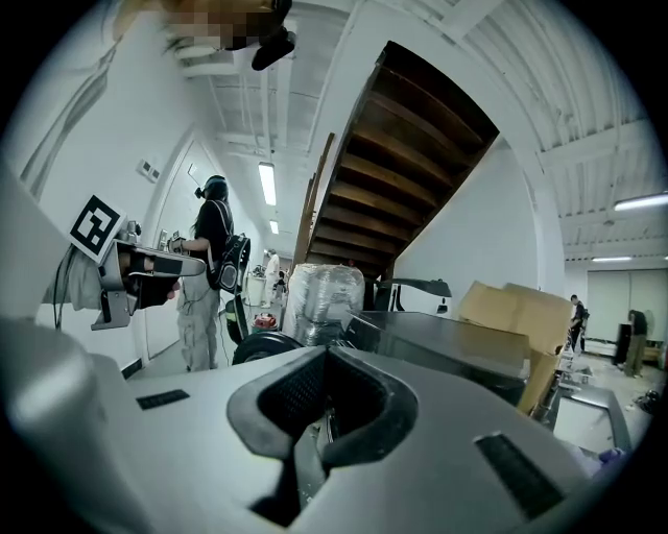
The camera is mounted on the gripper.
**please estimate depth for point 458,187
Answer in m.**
approx. 1.282 metres

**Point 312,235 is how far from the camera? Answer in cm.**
approx. 180.3 centimetres

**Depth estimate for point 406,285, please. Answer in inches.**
approx. 51.1 inches

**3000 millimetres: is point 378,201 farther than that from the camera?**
no

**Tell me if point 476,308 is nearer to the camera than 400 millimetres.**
no

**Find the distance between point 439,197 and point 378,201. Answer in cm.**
approx. 76.0 centimetres

